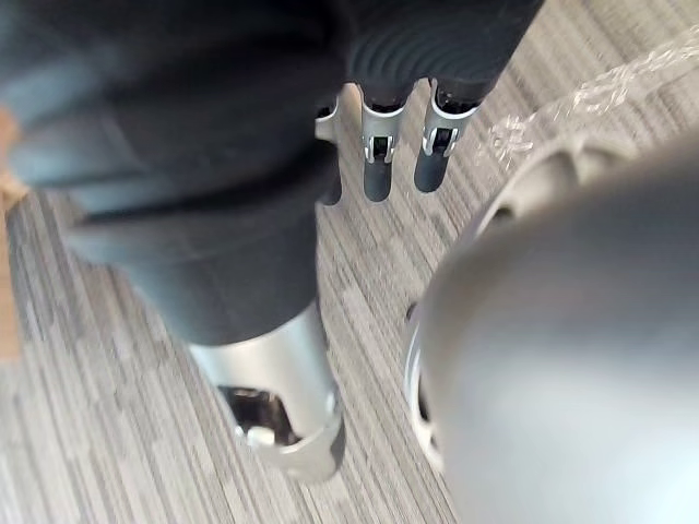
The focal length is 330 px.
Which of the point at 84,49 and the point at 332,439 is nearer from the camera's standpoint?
the point at 84,49

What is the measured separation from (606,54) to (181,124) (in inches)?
26.75

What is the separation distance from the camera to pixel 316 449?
7.7cm

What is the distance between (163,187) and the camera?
0.137ft

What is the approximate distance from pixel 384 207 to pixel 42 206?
0.952 meters

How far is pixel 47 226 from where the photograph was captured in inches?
35.20

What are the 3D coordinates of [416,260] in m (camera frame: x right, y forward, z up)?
(0.132, 0.568, 0.023)

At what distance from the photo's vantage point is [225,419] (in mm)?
685

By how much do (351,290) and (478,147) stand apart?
0.321 meters

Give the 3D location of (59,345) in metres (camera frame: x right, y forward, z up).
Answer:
(-0.732, 0.863, -0.188)

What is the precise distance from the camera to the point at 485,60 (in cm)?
7.4

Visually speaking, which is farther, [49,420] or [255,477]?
[49,420]

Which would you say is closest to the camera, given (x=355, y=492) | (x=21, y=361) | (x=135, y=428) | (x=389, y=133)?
(x=389, y=133)

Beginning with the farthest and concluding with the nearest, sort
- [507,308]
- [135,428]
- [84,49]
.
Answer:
[135,428], [507,308], [84,49]

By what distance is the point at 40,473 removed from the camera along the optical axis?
0.874 meters

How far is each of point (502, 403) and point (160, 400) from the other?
0.849 metres

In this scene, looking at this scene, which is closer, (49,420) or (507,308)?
(507,308)

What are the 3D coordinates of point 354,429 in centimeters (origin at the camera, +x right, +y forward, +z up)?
(2.7, 59.1, -27.9)

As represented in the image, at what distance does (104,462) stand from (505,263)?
1.050m

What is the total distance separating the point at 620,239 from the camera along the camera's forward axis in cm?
5.1

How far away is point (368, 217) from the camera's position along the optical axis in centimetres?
59.9

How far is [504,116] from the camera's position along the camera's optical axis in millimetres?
529
